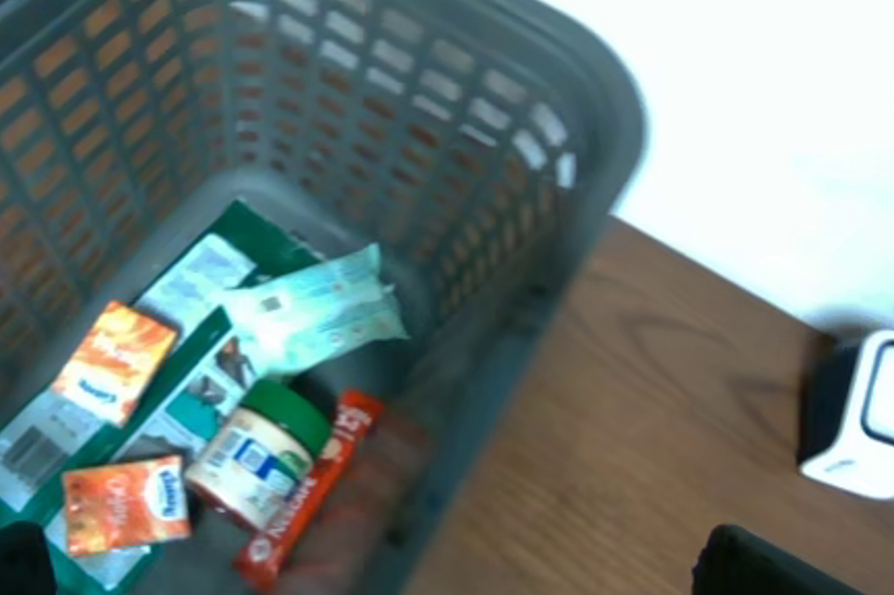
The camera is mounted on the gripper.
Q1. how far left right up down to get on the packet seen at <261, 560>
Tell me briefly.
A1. Shift 0.07 m left and 0.27 m down.

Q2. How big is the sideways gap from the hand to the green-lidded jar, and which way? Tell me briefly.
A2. Maybe 0.08 m left.

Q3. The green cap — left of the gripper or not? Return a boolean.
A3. True

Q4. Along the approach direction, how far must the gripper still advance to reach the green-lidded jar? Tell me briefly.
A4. Around 0.26 m to go.

